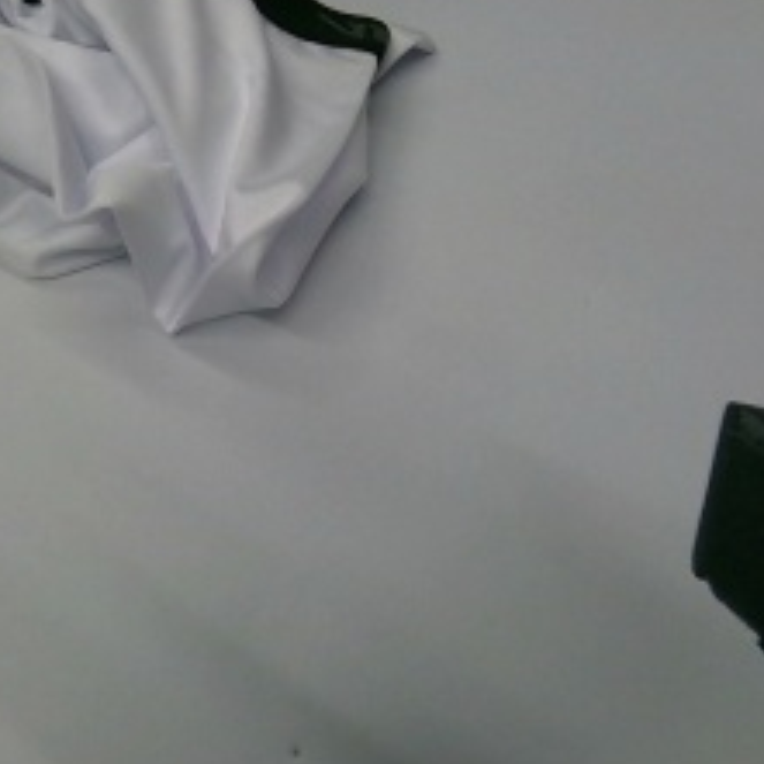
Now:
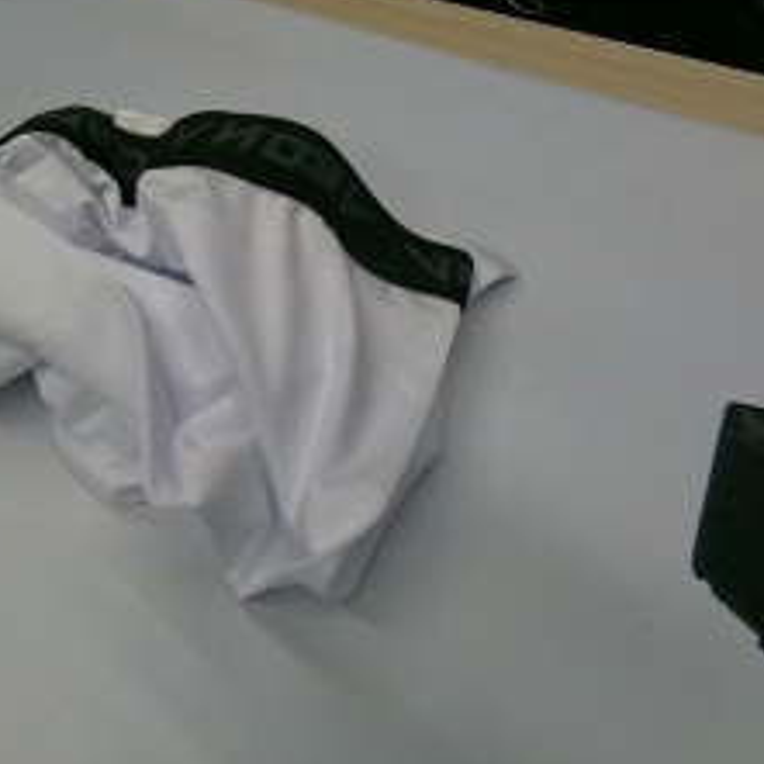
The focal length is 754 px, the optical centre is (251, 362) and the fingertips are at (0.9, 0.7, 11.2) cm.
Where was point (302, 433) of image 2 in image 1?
[219, 156]
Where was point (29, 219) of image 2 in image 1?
out of view
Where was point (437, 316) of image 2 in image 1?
[352, 64]
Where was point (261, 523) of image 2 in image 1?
[185, 251]
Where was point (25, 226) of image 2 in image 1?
out of view
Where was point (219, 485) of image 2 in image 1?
[134, 196]
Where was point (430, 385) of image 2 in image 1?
[348, 116]
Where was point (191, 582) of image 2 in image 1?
[120, 330]
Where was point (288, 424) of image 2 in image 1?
[204, 151]
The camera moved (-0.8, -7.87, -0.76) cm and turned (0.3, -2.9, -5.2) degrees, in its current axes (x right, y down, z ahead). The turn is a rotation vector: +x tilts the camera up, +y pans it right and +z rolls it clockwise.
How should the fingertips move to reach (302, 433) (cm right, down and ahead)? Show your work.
Same point in image 1: (219, 156)
Lens distortion: small
With the camera's turn undone = (219, 156) rotated by (-0.3, 2.9, 5.2) degrees = (276, 160)
Shift in y = 160 − 433 = -273 px
Pixels from centre = 160 − 362 = -202 px
Depth = (focal length × move down − pixels from centre × move ahead) ÷ shift = (754 × (-7.87) − (-202) × (-0.76)) ÷ (-273) = (-5933.98 − 153.52) ÷ (-273) = -6087.5 ÷ (-273) = 22.3 cm
Right of the camera = (x − centre x) × depth ÷ focal length = (302 − 251) × 22.3 ÷ 754 = 1.5 cm
Down from the camera = (y − centre y) × depth ÷ focal length = (433 − 362) × 22.3 ÷ 754 = 2.1 cm
From the fingertips = (right, down, depth) − fingertips = (1.5, 2.1, 22.3) − (0.9, 0.7, 11.2) = (0.6, 1.4, 11.1) cm
Between the fingers? no
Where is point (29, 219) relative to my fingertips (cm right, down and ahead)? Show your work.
Same point in image 1: out of view, so can't triangulate
Depth by eye ≈ 25.5 cm
Right of the camera = (x − centre x) × depth ÷ focal length = (29 − 251) × 25.5 ÷ 754 = -7.5 cm
Down from the camera = (y − centre y) × depth ÷ focal length = (219 − 362) × 25.5 ÷ 754 = -4.8 cm
From the fingertips = (right, down, depth) − fingertips = (-7.5, -4.8, 25.5) − (0.9, 0.7, 11.2) = (-8.4, -5.5, 14.3) cm
Between the fingers? no
